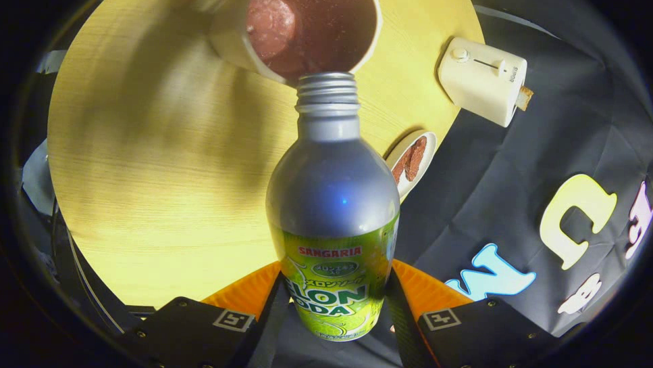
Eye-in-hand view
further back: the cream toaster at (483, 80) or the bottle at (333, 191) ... cream toaster
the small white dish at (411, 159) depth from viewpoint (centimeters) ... 47.8
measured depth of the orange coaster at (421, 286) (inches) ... 4.0
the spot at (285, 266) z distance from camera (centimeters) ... 10.6
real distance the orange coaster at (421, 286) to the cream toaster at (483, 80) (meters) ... 0.421
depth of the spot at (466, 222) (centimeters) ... 58.5
